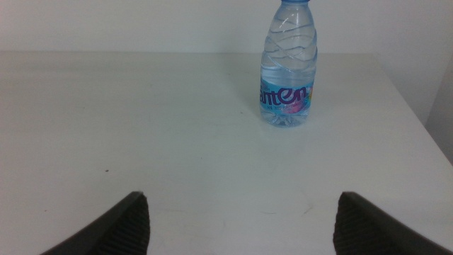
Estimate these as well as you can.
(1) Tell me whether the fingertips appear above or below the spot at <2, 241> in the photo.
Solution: above
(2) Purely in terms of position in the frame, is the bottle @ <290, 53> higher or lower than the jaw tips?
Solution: higher
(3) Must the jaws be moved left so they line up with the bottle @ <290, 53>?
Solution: no
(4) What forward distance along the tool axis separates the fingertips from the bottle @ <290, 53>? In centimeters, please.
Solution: 25.8
